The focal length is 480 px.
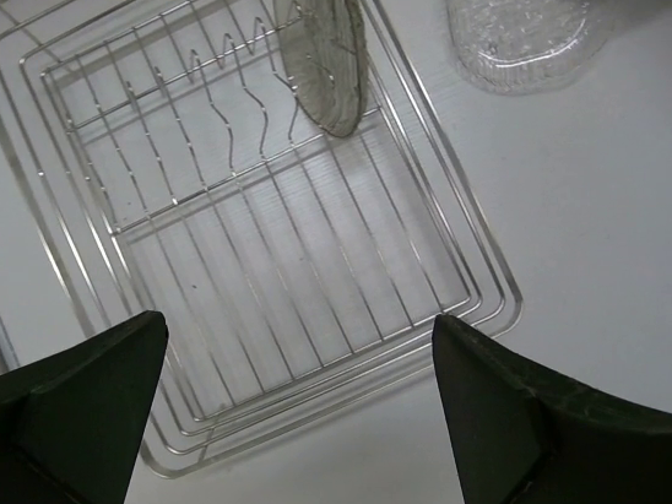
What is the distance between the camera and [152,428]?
0.458m

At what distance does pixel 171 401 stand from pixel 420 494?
0.842ft

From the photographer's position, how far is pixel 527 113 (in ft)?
1.537

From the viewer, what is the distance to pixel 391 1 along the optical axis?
47.4cm

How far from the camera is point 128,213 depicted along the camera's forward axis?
1.528 ft

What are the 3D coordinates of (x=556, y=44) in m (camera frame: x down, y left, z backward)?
(-0.196, -0.209, -0.471)

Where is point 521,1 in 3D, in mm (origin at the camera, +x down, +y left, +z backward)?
(-238, -177, -473)

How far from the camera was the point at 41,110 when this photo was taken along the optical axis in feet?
1.535

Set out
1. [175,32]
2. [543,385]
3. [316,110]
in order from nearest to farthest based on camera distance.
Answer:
[543,385]
[316,110]
[175,32]

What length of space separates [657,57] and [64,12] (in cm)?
57.6

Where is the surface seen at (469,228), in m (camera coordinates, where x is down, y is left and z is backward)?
(-0.022, -0.126, -0.464)

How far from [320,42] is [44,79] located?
28.9 centimetres

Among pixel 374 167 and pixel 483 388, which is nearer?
pixel 483 388

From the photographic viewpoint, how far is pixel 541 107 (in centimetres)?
46.9

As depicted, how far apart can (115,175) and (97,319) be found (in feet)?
0.470

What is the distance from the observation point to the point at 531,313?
0.460 metres

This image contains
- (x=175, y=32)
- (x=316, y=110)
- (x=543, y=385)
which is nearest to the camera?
(x=543, y=385)

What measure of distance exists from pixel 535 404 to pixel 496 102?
1.443 ft

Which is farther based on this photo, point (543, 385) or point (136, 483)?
point (136, 483)

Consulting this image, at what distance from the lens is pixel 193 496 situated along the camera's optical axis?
1.498 feet

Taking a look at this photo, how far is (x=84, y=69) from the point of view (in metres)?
0.470

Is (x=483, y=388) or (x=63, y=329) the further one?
(x=63, y=329)

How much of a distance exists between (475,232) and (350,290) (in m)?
0.131
